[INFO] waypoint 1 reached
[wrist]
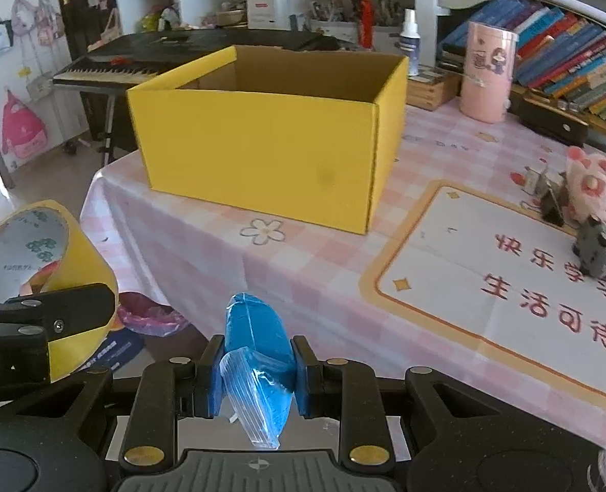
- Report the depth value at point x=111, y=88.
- Approximately 82 cm.
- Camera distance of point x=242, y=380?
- Approximately 11 cm.
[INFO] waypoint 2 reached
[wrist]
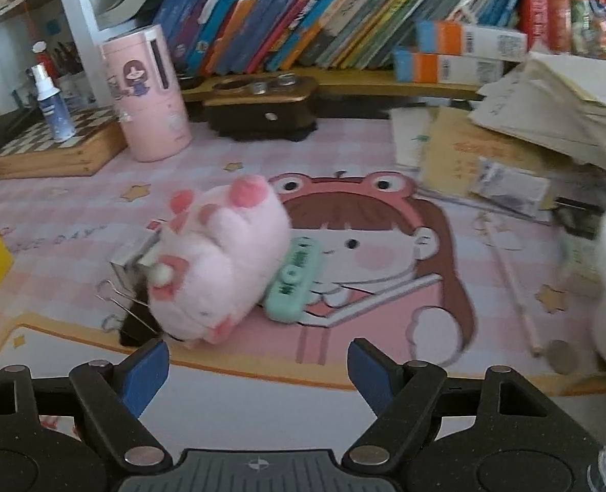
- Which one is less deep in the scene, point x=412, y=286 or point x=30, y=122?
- Point x=412, y=286.
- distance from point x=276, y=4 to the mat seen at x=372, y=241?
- Approximately 39 cm.
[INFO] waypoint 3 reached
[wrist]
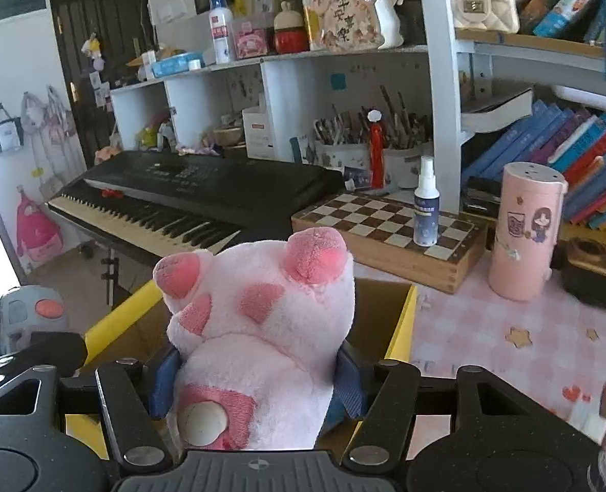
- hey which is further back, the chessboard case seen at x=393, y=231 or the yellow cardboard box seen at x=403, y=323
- The chessboard case.
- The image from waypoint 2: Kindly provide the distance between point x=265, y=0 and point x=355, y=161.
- Approximately 29 cm.
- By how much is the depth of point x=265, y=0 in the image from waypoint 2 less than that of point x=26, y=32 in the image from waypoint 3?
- 117 cm.
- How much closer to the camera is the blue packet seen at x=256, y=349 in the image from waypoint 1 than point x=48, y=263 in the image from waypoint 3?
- 203 cm.
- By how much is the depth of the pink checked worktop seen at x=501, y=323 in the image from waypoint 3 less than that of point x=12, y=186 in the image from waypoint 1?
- 156 cm.
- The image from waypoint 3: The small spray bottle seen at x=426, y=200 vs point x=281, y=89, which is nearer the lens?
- The small spray bottle seen at x=426, y=200.
